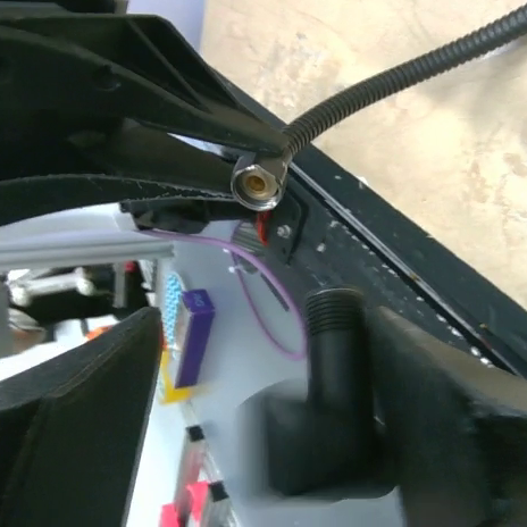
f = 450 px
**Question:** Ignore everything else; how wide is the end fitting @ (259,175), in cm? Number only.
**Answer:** 2.2

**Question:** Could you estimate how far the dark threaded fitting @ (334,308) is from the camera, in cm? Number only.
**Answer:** 13.3

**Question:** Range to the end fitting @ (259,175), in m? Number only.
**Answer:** 0.188

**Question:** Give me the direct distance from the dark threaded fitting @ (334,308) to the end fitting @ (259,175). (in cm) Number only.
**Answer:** 7.8

